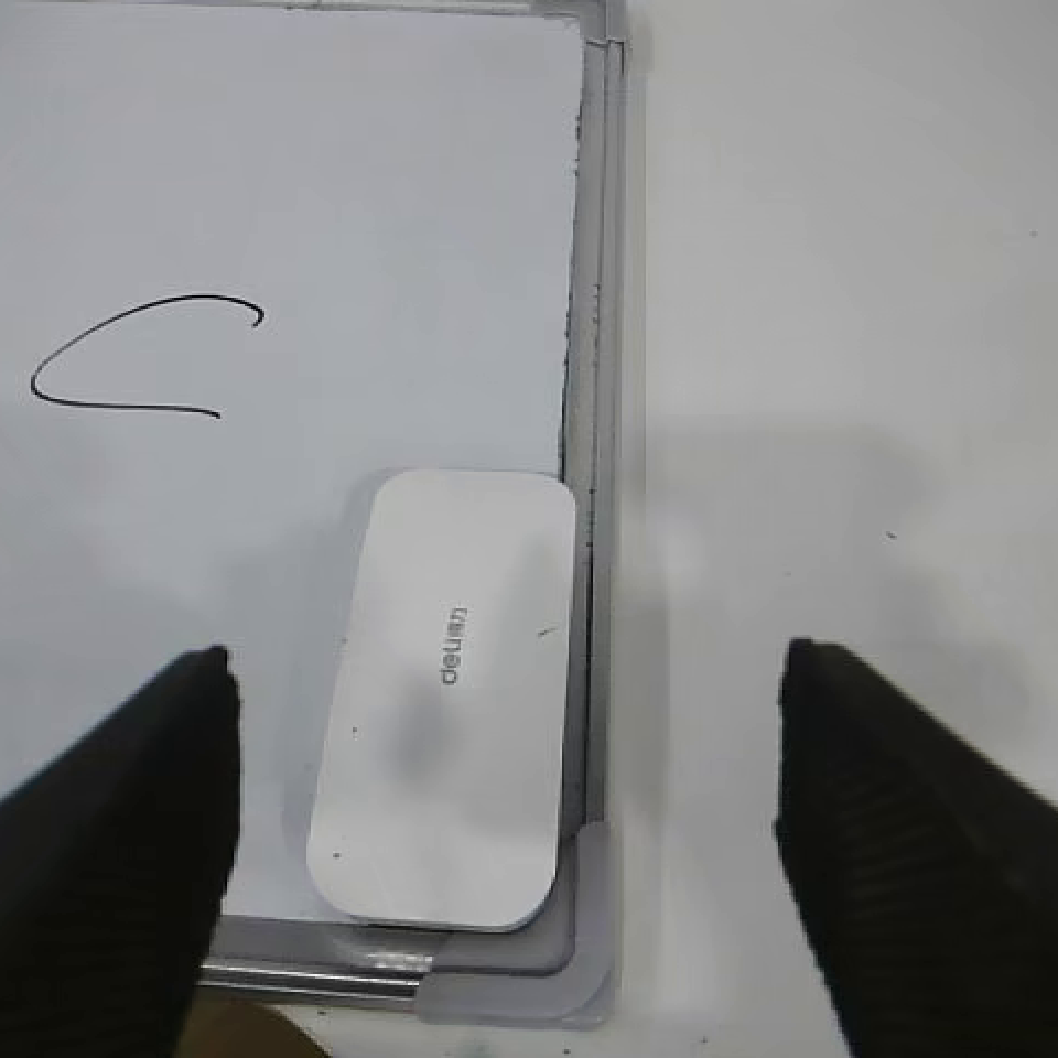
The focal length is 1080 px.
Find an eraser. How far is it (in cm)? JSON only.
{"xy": [448, 695], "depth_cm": 28.1}
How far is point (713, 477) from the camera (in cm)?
36.5
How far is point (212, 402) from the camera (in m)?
0.38
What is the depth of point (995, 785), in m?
0.09
